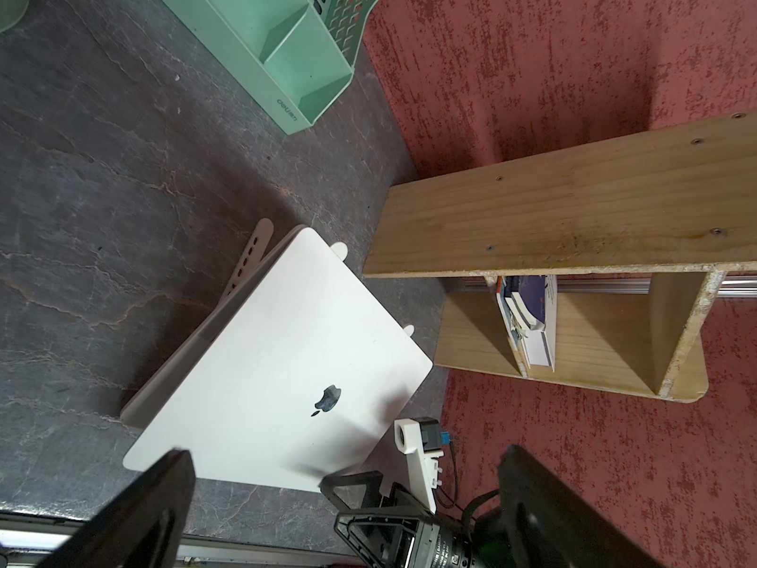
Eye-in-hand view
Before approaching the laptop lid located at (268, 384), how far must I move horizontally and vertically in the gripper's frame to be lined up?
To line the gripper up with the laptop lid located at (268, 384) in its own frame, it should move 6.9cm to the left and 11.9cm down.
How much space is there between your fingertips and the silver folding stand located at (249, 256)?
30.4cm in a straight line.
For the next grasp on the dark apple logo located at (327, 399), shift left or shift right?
Left, judging by the image.
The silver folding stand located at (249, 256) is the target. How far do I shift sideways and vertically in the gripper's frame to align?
Shift 11.0cm to the left and 5.3cm down.
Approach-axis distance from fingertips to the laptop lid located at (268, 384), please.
About 15.5cm.
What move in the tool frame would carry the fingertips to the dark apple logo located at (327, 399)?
Move the gripper 1.9cm to the left, 17.4cm down and 19.2cm forward.
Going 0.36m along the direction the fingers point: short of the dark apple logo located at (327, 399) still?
no
